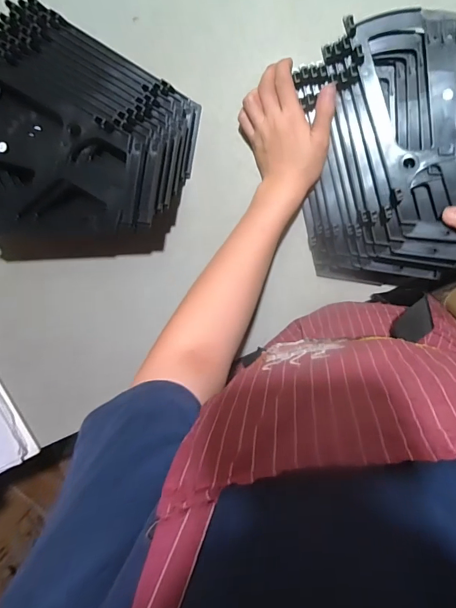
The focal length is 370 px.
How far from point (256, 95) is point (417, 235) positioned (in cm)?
25.2

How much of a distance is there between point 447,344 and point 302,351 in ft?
0.598

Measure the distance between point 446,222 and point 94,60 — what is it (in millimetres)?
469

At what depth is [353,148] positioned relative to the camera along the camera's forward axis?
0.395 meters

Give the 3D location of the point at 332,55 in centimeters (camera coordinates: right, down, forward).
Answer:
(11.9, -28.4, 37.2)

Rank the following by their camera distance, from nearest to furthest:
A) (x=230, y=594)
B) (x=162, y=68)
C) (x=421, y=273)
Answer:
(x=230, y=594)
(x=421, y=273)
(x=162, y=68)

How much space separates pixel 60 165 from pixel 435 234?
0.427 m

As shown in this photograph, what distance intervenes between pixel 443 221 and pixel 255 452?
0.326 meters

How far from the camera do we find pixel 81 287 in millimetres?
552

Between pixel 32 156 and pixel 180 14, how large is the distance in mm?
261

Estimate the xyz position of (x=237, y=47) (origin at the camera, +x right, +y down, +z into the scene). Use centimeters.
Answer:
(1.3, -33.7, 44.3)

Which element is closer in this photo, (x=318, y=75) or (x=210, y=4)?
(x=318, y=75)

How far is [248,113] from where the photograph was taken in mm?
424

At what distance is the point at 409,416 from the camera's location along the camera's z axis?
202 millimetres

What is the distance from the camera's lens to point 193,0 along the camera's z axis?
17.48 inches

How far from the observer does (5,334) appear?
22.74 inches

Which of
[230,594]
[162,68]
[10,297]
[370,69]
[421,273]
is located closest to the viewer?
[230,594]

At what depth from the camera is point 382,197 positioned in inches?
15.23

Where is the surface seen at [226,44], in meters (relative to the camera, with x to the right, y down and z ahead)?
(0.000, -0.342, 0.447)

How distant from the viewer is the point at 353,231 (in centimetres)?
41.5

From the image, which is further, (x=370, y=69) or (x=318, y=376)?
(x=370, y=69)

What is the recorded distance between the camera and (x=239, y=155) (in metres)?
0.467

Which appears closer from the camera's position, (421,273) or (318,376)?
(318,376)
